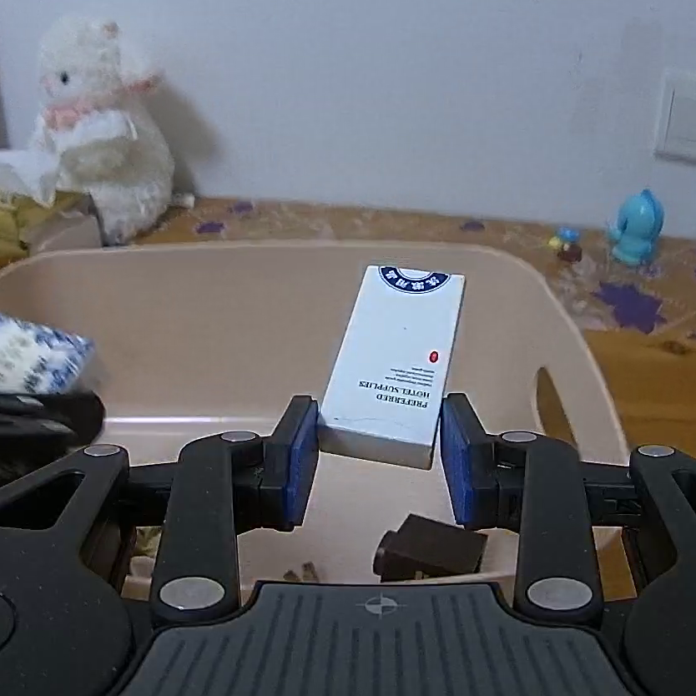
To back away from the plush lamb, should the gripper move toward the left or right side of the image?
right
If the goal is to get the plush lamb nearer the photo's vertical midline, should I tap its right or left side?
left
